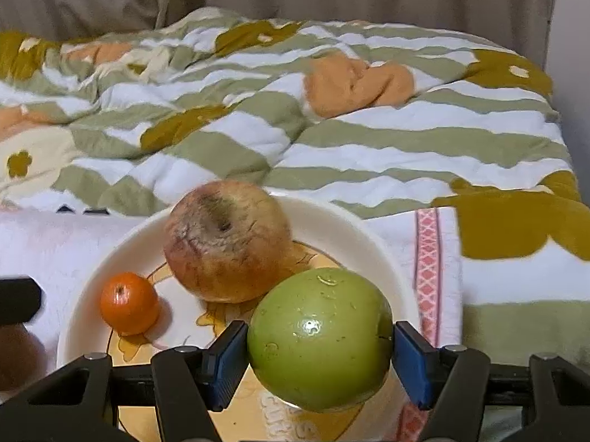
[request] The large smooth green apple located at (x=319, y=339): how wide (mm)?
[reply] Close to 45 mm.
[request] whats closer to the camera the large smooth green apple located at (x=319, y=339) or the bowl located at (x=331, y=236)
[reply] Looks like the large smooth green apple.
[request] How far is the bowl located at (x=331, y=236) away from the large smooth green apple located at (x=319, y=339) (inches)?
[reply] Roughly 5.8 in.
